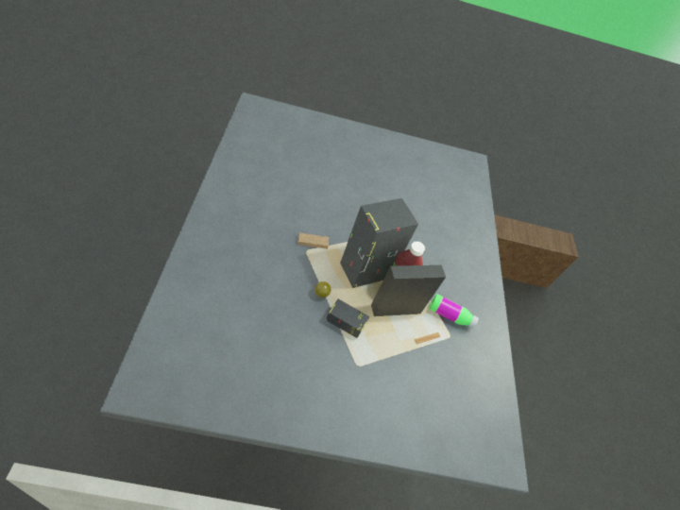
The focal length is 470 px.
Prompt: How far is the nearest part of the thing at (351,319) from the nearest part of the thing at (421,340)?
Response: 0.121 metres

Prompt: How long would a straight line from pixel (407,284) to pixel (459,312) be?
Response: 0.192 metres

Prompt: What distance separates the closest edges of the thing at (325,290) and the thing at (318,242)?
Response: 0.120 metres

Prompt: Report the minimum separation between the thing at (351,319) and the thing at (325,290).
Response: 0.025 metres

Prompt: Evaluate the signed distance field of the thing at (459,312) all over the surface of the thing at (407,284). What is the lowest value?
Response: 0.020 metres

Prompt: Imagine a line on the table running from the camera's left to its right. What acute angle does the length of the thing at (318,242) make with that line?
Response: 1°

